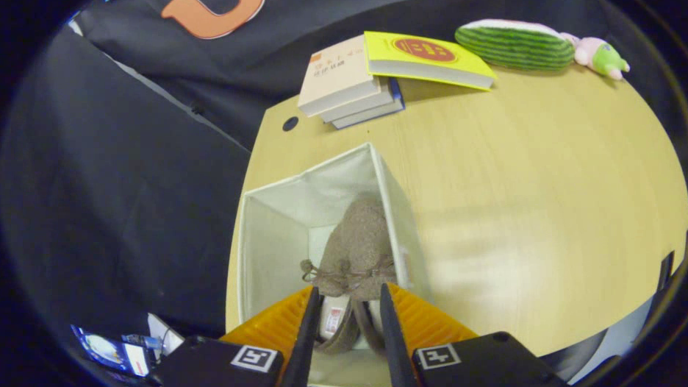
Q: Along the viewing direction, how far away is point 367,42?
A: About 380 millimetres.
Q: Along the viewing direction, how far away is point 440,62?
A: About 353 millimetres.
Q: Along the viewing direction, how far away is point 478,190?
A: About 328 millimetres.
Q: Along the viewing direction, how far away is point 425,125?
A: About 433 millimetres.
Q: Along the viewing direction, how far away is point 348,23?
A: About 488 millimetres.
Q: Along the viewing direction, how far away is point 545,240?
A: About 237 millimetres.
